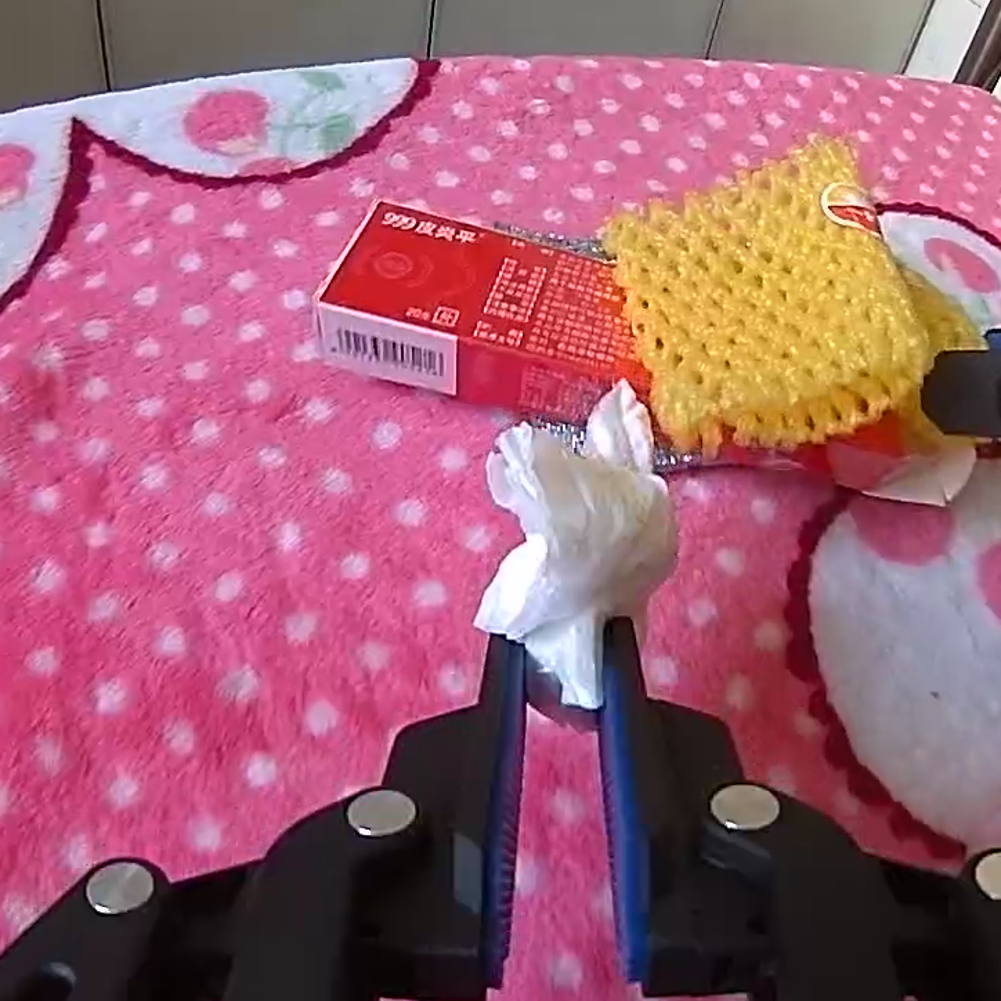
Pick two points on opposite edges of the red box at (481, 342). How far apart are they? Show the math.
True size ≈ 4.2 cm
Edge pixels: (466, 401), (511, 234)
Size in pixels = √((511 − 466)² + (401 − 234)²) = 173 px
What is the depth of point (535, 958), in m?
0.134
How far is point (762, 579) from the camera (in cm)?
19.6
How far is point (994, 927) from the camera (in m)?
0.059
